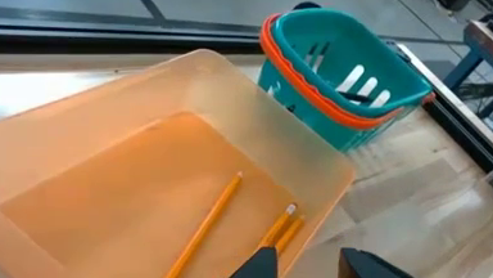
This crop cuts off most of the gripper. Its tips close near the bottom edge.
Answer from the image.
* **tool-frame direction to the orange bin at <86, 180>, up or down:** down
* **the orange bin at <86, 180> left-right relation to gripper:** left
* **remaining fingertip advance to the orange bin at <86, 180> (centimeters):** 21
